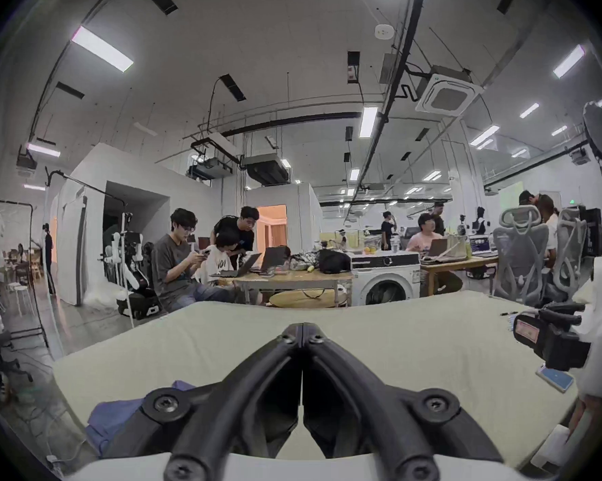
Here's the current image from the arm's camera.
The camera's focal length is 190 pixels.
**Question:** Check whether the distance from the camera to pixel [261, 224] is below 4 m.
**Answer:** No

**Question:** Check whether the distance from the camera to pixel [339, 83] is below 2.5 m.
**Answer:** No

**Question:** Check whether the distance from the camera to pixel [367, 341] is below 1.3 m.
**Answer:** Yes

